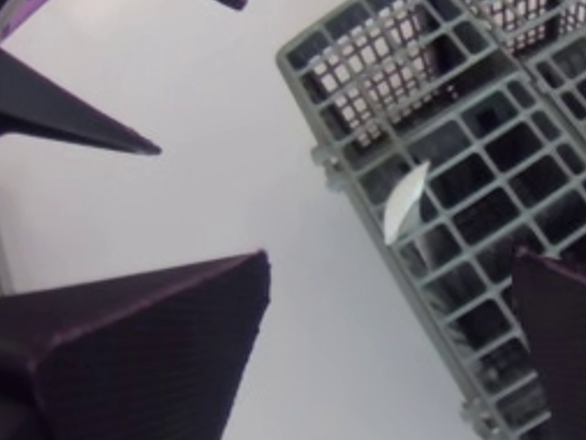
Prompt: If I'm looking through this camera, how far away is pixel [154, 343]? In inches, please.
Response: Roughly 2.9 inches

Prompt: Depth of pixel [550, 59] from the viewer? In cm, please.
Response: Roughly 16.1 centimetres

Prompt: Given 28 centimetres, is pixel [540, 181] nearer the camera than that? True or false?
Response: True

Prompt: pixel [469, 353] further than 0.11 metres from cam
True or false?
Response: True

